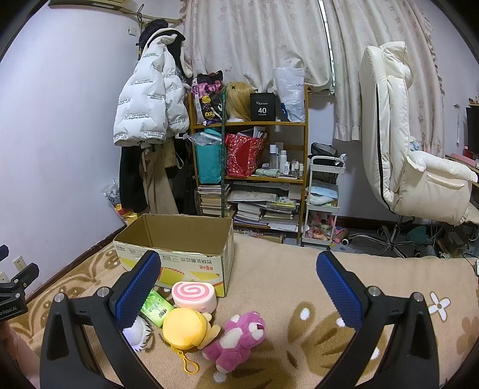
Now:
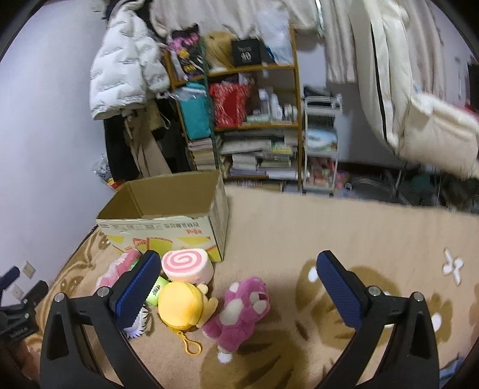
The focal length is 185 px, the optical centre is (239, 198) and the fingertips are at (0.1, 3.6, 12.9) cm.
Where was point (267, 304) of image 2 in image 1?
[264, 333]
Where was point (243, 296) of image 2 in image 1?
[243, 326]
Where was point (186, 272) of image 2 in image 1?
[193, 301]
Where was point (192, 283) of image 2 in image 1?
[198, 311]
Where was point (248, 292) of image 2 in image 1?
[247, 323]
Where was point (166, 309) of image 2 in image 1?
[170, 330]
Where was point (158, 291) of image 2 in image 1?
[164, 314]
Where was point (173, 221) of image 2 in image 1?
[189, 256]
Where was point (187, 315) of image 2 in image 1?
[191, 336]
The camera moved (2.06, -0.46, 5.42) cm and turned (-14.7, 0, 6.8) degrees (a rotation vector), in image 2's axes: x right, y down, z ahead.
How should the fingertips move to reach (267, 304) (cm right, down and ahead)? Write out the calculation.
Same point in image 1: (264, 333)
Lens distortion: too large to triangulate
Depth by eye ~ 20.8 cm
Right of the camera ~ 3.7 cm
Down from the camera ~ 13.6 cm
From the fingertips = (right, down, depth) - fingertips = (3.7, 13.6, 20.8) - (0.1, 3.6, 12.9) = (3.6, 10.0, 7.9) cm
Would the fingertips close on that exact spot? no
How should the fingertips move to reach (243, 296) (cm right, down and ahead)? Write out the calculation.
Same point in image 1: (243, 326)
Lens distortion: too large to triangulate
Depth by eye ~ 23.0 cm
Right of the camera ~ 0.6 cm
Down from the camera ~ 13.6 cm
From the fingertips = (right, down, depth) - fingertips = (0.6, 13.6, 23.0) - (0.1, 3.6, 12.9) = (0.5, 10.0, 10.1) cm
Would the fingertips close on that exact spot? no
